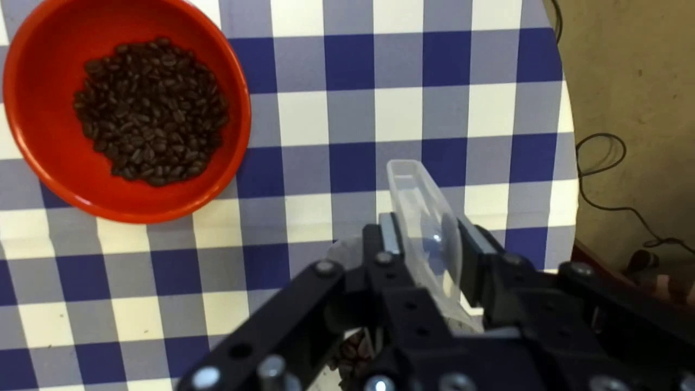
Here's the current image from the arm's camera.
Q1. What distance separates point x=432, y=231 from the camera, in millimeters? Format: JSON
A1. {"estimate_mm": 158}

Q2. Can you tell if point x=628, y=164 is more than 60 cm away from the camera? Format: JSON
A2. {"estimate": true}

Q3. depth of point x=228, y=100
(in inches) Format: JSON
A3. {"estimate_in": 12.5}

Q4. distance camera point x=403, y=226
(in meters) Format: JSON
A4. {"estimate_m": 0.153}

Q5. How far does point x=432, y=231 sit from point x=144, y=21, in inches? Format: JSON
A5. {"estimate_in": 10.9}

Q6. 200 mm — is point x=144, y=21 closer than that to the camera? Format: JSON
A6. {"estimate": false}

